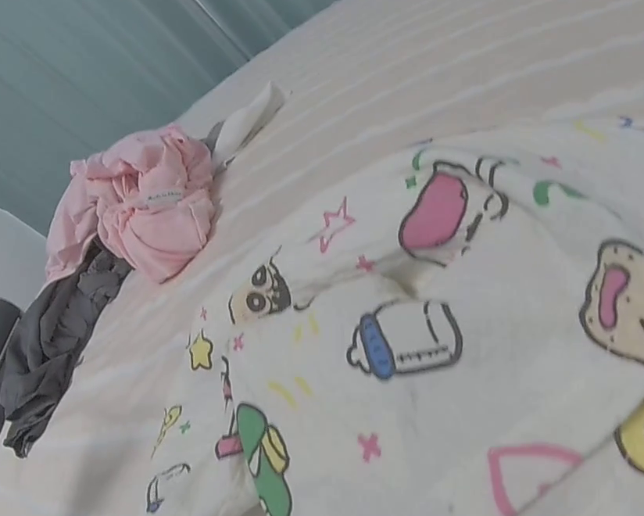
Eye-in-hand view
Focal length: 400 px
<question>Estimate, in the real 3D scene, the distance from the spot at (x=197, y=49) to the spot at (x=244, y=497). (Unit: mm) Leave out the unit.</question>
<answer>1737</answer>
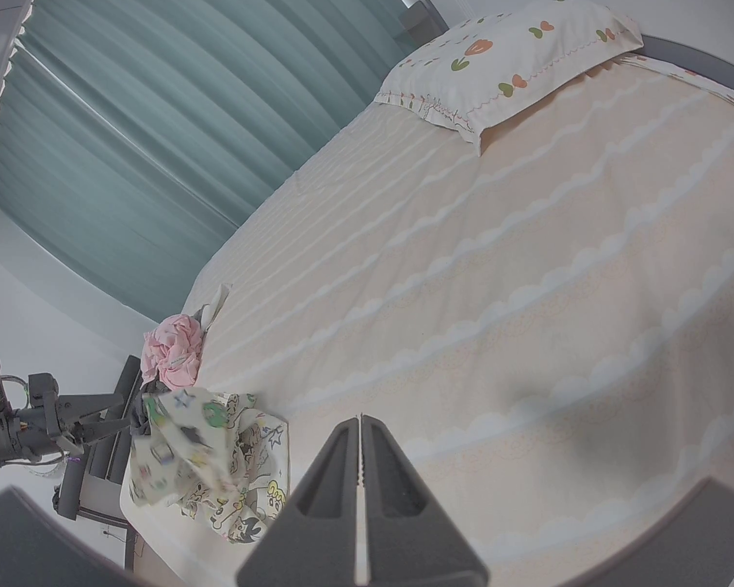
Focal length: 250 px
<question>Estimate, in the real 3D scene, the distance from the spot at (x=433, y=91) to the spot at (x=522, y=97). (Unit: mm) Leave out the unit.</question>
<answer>168</answer>
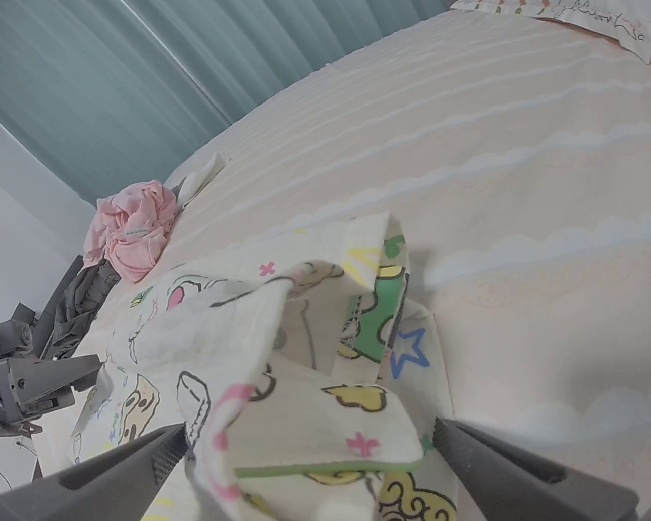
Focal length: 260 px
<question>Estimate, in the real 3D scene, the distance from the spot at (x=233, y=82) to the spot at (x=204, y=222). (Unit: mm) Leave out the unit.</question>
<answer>1320</answer>
